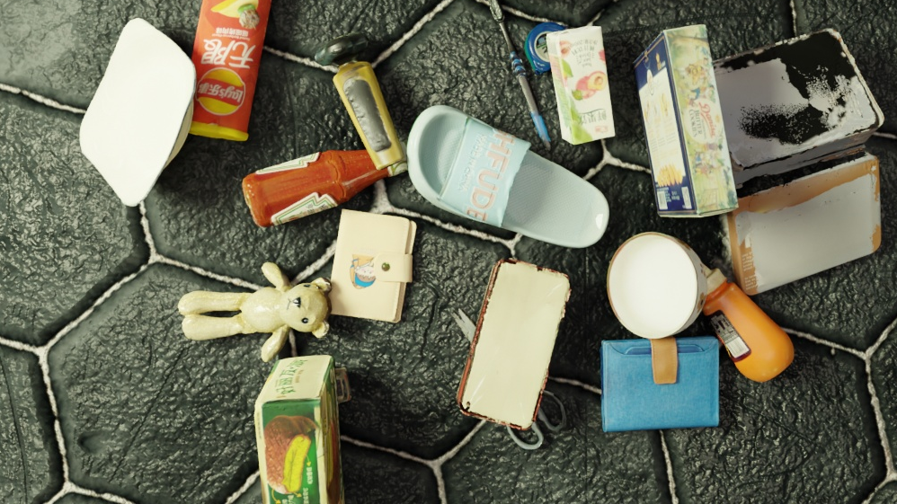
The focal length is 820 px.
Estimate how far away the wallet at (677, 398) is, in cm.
92.0
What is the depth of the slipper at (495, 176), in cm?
87.9
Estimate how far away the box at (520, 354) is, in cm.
87.6
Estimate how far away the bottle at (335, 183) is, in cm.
88.4
